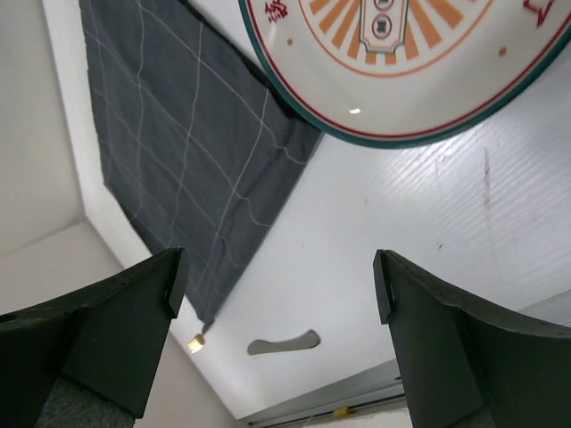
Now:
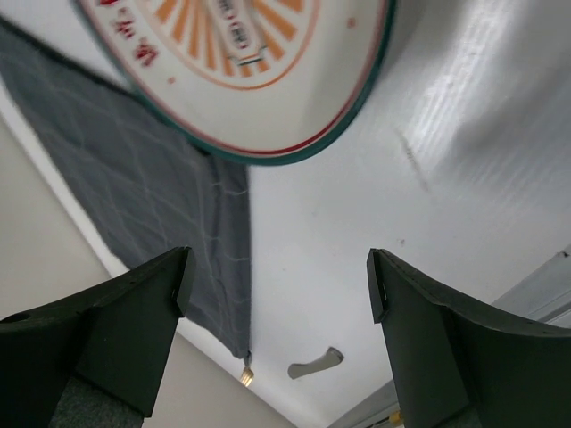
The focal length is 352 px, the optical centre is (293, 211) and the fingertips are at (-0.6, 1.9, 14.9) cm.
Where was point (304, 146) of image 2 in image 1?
[394, 139]
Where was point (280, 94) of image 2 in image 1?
[395, 88]
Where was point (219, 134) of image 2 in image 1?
[316, 102]
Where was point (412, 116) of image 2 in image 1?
[508, 143]
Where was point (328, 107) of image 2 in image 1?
[436, 116]
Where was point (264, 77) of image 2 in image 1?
[386, 69]
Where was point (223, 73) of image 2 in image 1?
[346, 53]
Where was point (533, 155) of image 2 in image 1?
out of view
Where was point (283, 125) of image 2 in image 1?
[384, 114]
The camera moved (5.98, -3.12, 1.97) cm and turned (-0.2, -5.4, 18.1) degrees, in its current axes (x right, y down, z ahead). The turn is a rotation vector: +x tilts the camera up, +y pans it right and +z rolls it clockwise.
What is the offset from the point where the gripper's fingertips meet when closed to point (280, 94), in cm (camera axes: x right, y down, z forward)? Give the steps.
In image 1: (395, 88)
Lens distortion: small
With the camera's turn undone = (395, 88) rotated by (0.2, 5.4, -18.1) degrees = (386, 52)
Disparity in x = 386 − 280 = 106 px
Pixels from centre = 386 − 293 = 93 px
Depth = (focal length × move right − pixels from centre × move ahead) / disparity = (352 × 5.98 − 93 × 1.97) / 106 = (2104.96 − 183.21) / 106 = 1921.75 / 106 = 18.1 cm
Right of the camera = (x − centre x) × depth / focal length = (280 − 293) × 18.1 / 352 = -0.7 cm
Down from the camera = (y − centre y) × depth / focal length = (94 − 211) × 18.1 / 352 = -6.0 cm
Offset = (right, down, depth) − fingertips = (-0.7, -6.0, 18.1) − (-0.6, 1.9, 14.9) = (-0.1, -7.9, 3.2) cm
Between the fingers? no
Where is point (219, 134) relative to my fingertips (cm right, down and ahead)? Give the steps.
In image 1: (316, 102)
Lens distortion: small
With the camera's turn undone = (316, 102) rotated by (0.2, 5.4, -18.1) degrees = (313, 93)
Disparity in x = 313 − 219 = 94 px
Pixels from centre = 313 − 293 = 20 px
Depth = (focal length × move right − pixels from centre × move ahead) / disparity = (352 × 5.98 − 20 × 1.97) / 94 = (2104.96 − 39.4) / 94 = 2065.56 / 94 = 22.0 cm
Right of the camera = (x − centre x) × depth / focal length = (219 − 293) × 22.0 / 352 = -4.6 cm
Down from the camera = (y − centre y) × depth / focal length = (134 − 211) × 22.0 / 352 = -4.8 cm
Offset = (right, down, depth) − fingertips = (-4.6, -4.8, 22.0) − (-0.6, 1.9, 14.9) = (-4.0, -6.7, 7.1) cm
Between the fingers? no
